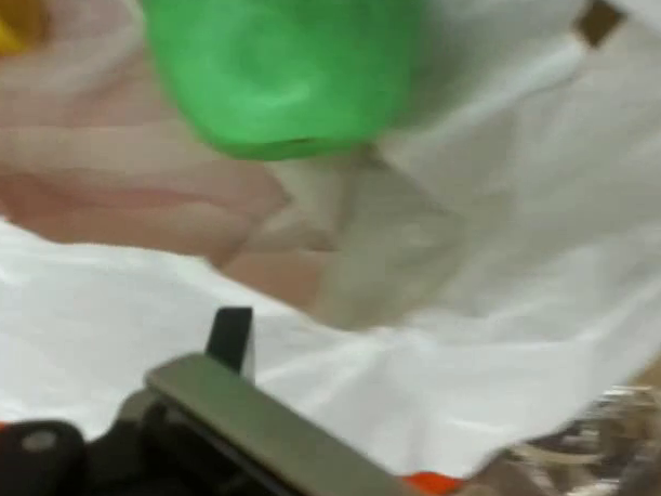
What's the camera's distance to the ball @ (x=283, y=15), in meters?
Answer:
Approximately 0.191 m.
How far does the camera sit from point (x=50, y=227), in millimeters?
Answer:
I'd say 341 mm.
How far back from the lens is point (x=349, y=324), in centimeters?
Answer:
Depth: 22.4 cm.
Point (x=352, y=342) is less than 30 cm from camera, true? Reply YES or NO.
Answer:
YES.
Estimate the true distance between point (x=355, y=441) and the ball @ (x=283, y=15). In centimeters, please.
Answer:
Looks like 11.8 cm.
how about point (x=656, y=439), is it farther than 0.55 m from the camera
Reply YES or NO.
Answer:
NO.
